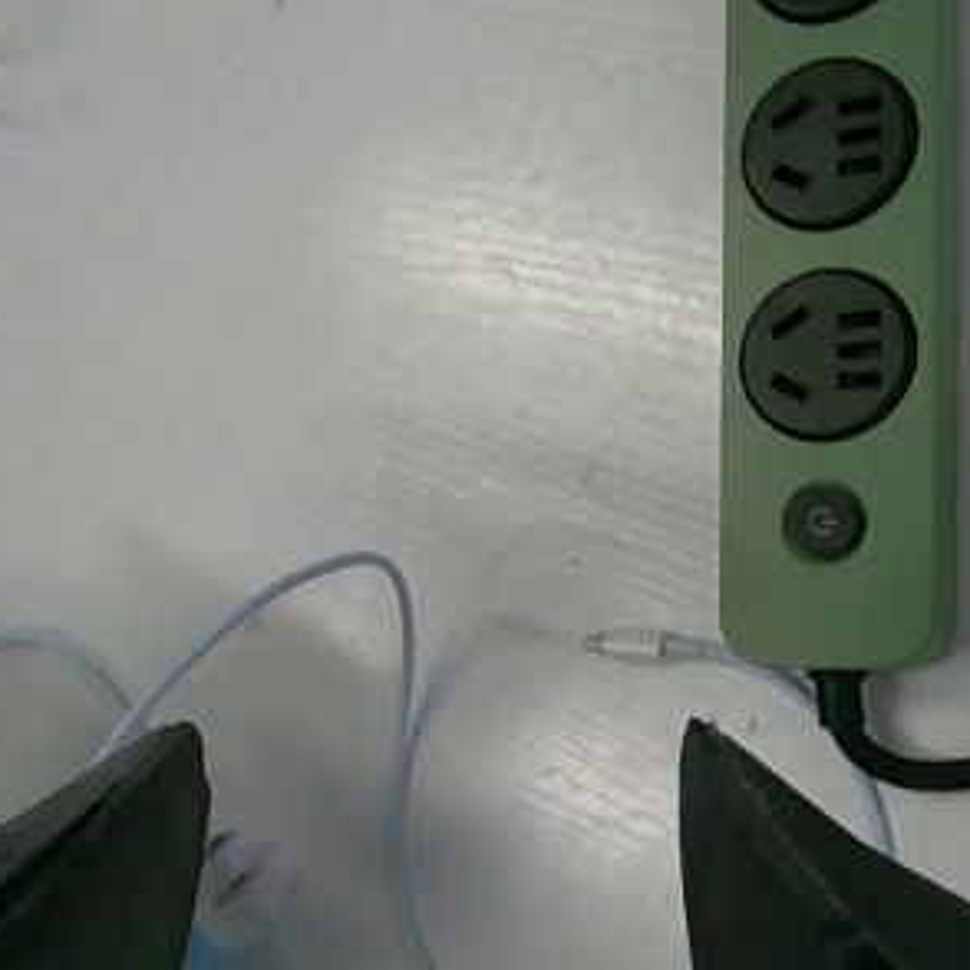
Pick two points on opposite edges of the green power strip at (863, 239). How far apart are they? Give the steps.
Physical size ~ 4.7 cm
Edge pixels: (728, 238), (956, 241)
Size in pixels = sqrt((956 - 728)**2 + (241 - 238)**2) = 228 px
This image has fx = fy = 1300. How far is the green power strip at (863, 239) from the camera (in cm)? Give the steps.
Depth = focal length * physical size / size in pixels = 1300 * 4.7 / 228 = 26.8 cm
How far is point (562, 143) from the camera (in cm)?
33.2
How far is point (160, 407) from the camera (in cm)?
39.0
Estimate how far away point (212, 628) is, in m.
0.379
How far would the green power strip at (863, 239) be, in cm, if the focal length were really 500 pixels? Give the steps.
Depth = focal length * physical size / size in pixels = 500 * 4.7 / 228 = 10.3 cm
